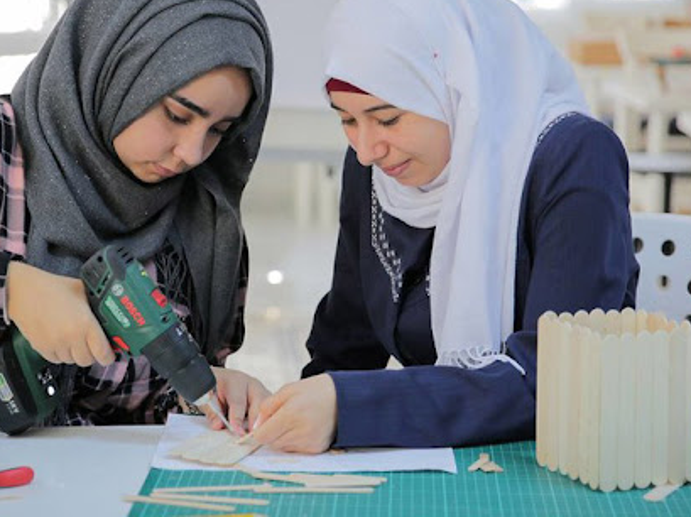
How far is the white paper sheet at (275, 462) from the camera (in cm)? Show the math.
Endpoints: (159, 441), (453, 450)
True size ≈ 32.8 cm
Size in pixels = √((453 − 159)² + (450 − 441)²) = 294 px
Focal length ≈ 1400 px
Distance = focal length × true size ÷ size in pixels = 1400 × 32.8 ÷ 294 = 156.2 cm
